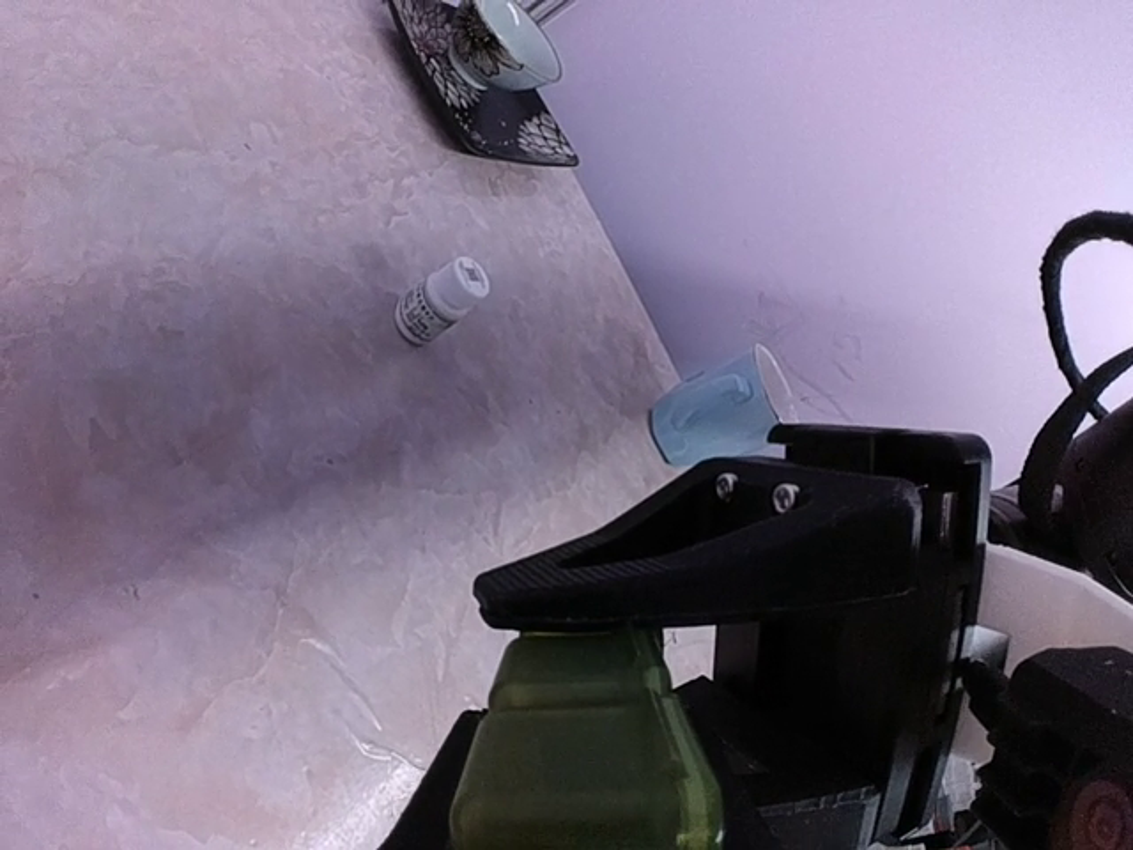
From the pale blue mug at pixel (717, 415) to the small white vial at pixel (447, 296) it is 0.259 metres.
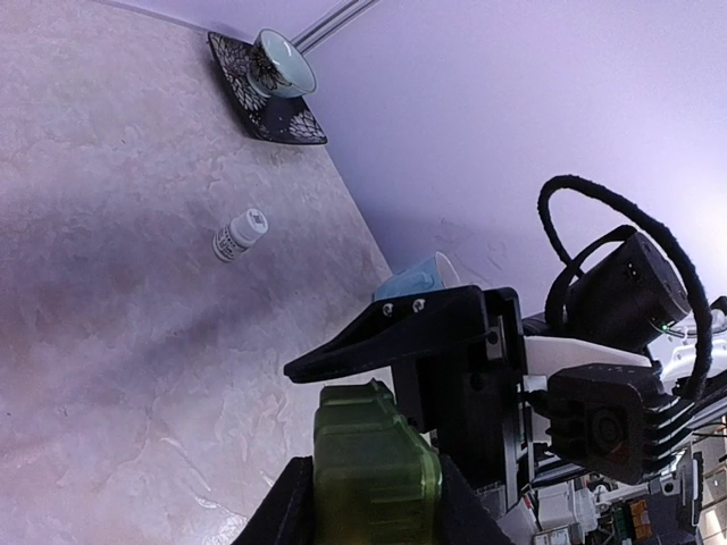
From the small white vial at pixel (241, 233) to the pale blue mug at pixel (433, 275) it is 0.259 metres.
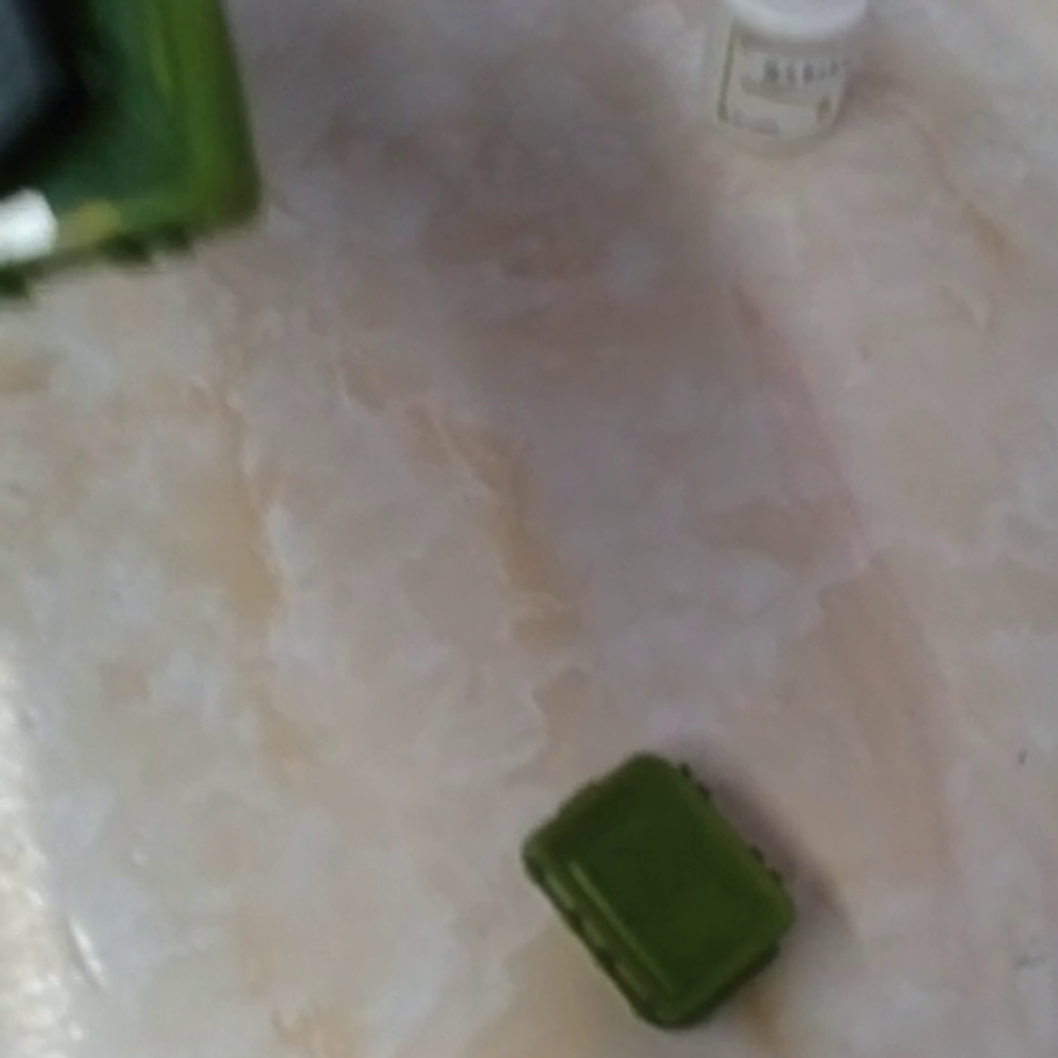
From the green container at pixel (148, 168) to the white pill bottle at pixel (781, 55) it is 0.175 metres.
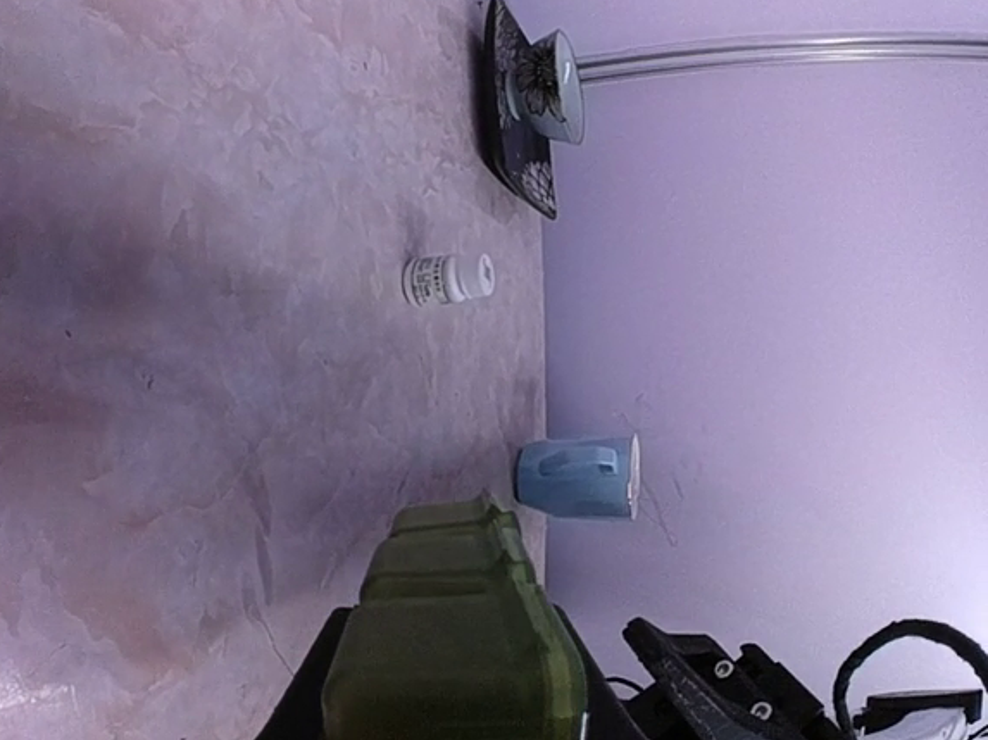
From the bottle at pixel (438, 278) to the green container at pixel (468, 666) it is 0.309 metres.
